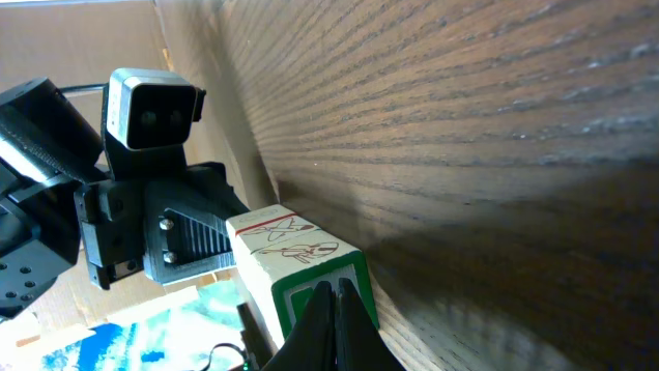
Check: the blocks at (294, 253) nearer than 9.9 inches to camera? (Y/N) Y
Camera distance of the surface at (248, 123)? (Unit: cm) Estimated at 19.9 centimeters.
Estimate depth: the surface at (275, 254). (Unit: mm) Depth: 112 millimeters.
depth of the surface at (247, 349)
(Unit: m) Roughly 0.535 meters.
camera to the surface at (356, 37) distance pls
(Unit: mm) The camera is 74 millimeters from the surface at (356, 37).
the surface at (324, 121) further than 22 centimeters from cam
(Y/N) N
